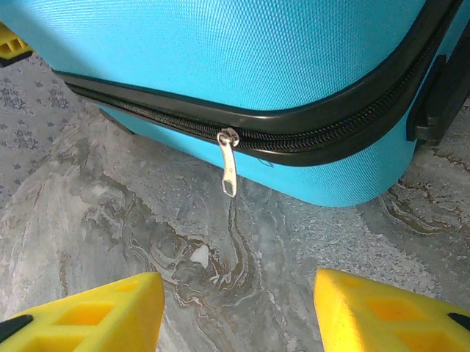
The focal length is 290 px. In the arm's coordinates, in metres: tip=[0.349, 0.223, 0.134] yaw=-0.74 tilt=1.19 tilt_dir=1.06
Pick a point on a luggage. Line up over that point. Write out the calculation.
Luggage: at (311, 98)
Spot straight below the gripper: (335, 338)
Gap right in the picture ~ 0.038 m (as if seen from straight overhead; perspective puts the point's pixel left of the landing spot)
Gap up in the picture ~ 0.065 m
Picture right, in the arm's axes = (cos(yaw), sin(yaw)) = (cos(-0.74), sin(-0.74)) = (0.738, -0.674)
Picture up, in the arm's axes = (-sin(yaw), cos(yaw)) = (0.674, 0.738)
Move = gap right * picture right + gap up * picture up = 0.038 * (0.738, -0.674) + 0.065 * (0.674, 0.738) = (0.072, 0.022) m
Target = tip + move = (0.349, 0.223) + (0.072, 0.022) = (0.421, 0.245) m
Distance to move = sqrt(0.072**2 + 0.022**2) = 0.075 m
Lined up before moving (within 0.02 m)? 0.075 >= 0.02, so no
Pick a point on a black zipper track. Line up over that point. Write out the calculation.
Black zipper track: at (319, 138)
Spot straight below the gripper: (335, 338)
Gap right in the picture ~ 0.035 m (as if seen from straight overhead; perspective puts the point's pixel left of the landing spot)
Gap up in the picture ~ 0.061 m
Picture right, in the arm's axes = (cos(yaw), sin(yaw)) = (cos(-0.74), sin(-0.74)) = (0.738, -0.674)
Picture up, in the arm's axes = (-sin(yaw), cos(yaw)) = (0.674, 0.738)
Move = gap right * picture right + gap up * picture up = 0.035 * (0.738, -0.674) + 0.061 * (0.674, 0.738) = (0.067, 0.021) m
Target = tip + move = (0.349, 0.223) + (0.067, 0.021) = (0.416, 0.244) m
Distance to move = sqrt(0.067**2 + 0.021**2) = 0.070 m
Lined up before moving (within 0.02 m)? 0.070 >= 0.02, so no
